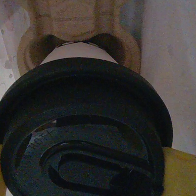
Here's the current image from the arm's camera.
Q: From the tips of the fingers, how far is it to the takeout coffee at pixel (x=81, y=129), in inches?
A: 1.0 in
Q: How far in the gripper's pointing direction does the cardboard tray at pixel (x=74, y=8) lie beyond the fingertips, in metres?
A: 0.122 m
